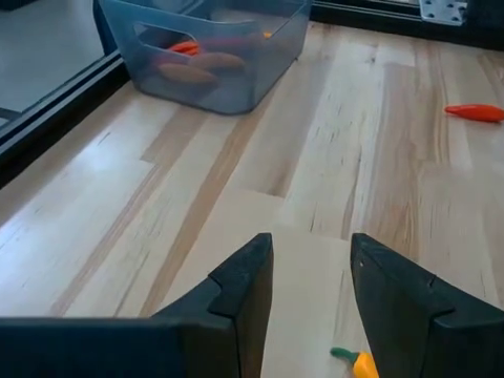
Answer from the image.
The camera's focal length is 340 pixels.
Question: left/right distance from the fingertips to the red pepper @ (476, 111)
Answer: 16.5 centimeters right.

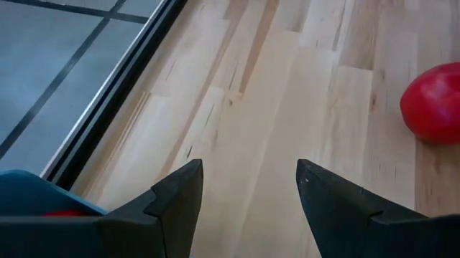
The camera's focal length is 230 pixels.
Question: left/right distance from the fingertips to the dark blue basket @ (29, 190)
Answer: 17.1 centimeters left.

